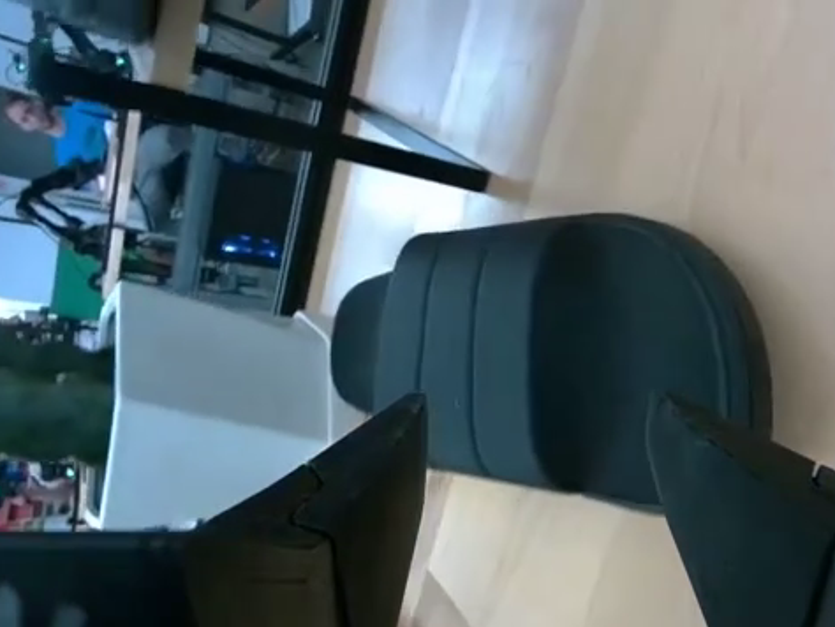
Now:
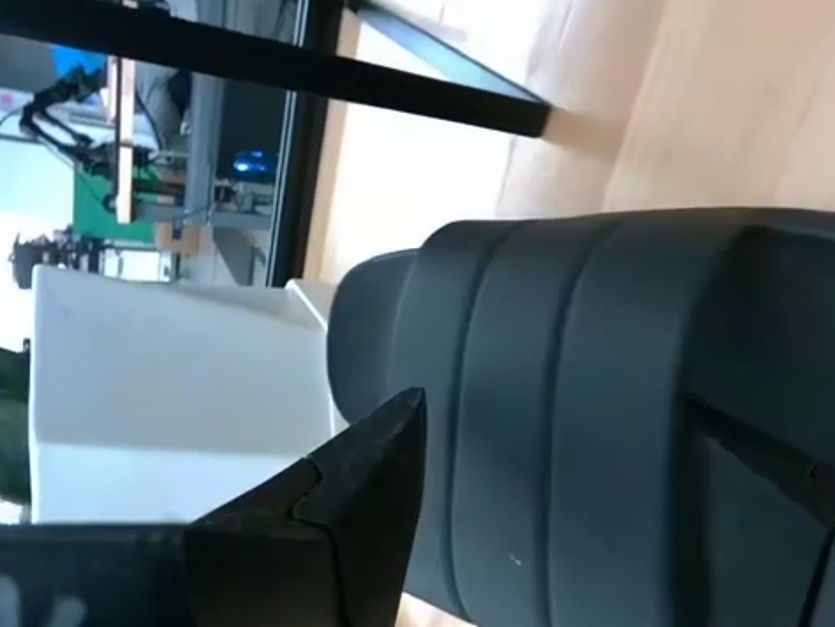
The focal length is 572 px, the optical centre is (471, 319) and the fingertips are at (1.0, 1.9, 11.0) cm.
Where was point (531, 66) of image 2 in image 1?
[478, 148]
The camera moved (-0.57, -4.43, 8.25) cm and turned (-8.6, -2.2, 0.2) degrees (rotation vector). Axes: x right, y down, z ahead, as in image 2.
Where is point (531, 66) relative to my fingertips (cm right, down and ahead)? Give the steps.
Same point in image 1: (478, 148)
Lens distortion: small
Without the rotation = (478, 148) rotated by (8.6, 2.2, -0.2) degrees = (500, 49)
Shift in x = 500 - 531 = -31 px
Pixels from centre = 500 - 471 = 29 px
Depth = (focal length × move right - pixels from centre × move ahead) / shift = (572 × (-0.57) - 29 × 8.25) / (-31) = (-326.04 - 239.25) / (-31) = -565.29 / (-31) = 18.2 cm
Right of the camera = (x - centre x) × depth / focal length = (531 - 471) × 18.2 / 572 = 1.9 cm
Down from the camera = (y - centre y) × depth / focal length = (66 - 319) × 18.2 / 572 = -8.0 cm
Offset = (right, down, depth) - fingertips = (1.9, -8.0, 18.2) - (1.0, 1.9, 11.0) = (0.9, -9.9, 7.2) cm
Between the fingers? no
